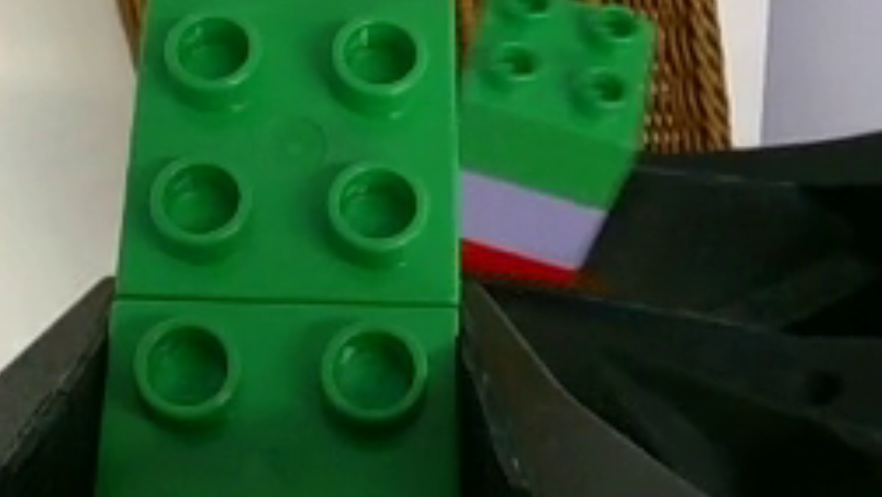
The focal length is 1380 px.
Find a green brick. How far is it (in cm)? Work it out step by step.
Location: (281, 162)
Opposite edges: (137, 125), (456, 134)
Size in pixels = sqrt((456 - 137)^2 + (134 - 125)^2) = 319 px
Physical size ≈ 3.1 cm
Distance from the camera = focal length * physical size / size in pixels = 1380 * 3.1 / 319 = 13.4 cm
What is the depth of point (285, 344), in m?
0.12
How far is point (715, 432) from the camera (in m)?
0.26
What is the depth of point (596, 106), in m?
0.23
